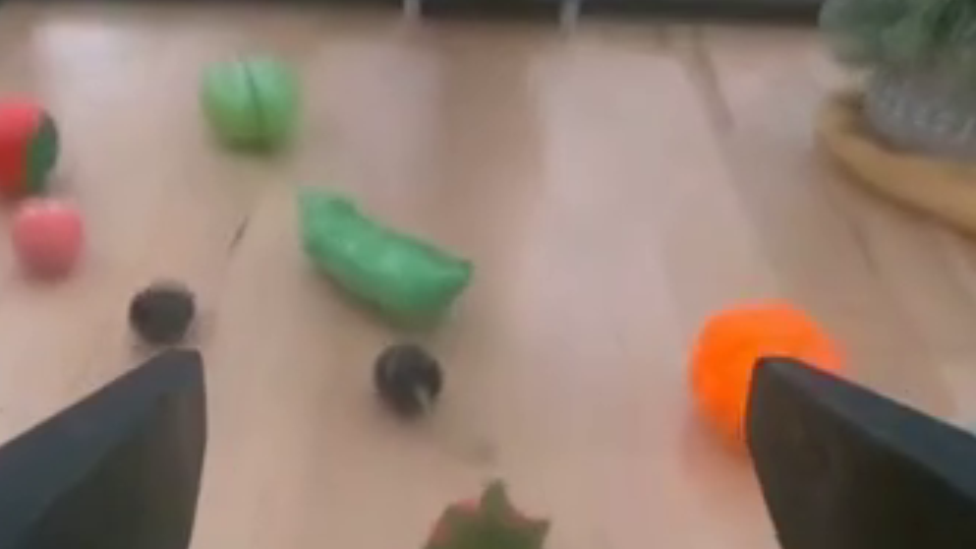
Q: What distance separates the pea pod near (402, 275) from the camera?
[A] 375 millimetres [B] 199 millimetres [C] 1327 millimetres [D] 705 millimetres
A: [A]
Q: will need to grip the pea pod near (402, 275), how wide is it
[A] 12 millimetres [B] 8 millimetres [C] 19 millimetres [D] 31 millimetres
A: [D]
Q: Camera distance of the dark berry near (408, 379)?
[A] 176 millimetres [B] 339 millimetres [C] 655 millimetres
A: [B]
